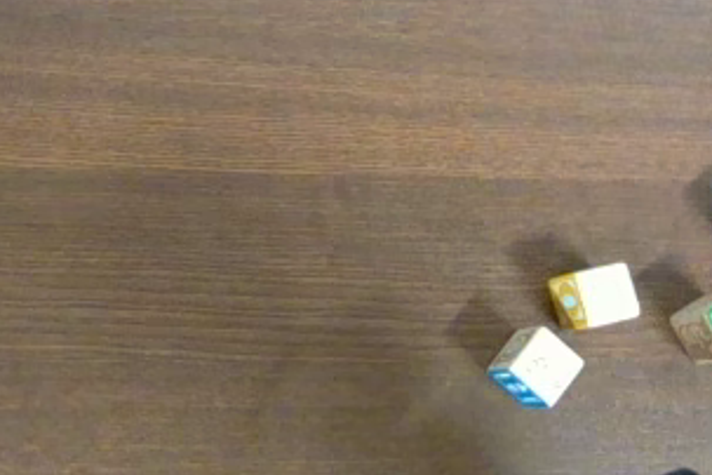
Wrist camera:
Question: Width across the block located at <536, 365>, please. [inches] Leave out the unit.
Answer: 1.4

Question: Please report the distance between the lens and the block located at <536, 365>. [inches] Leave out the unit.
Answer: 15.5

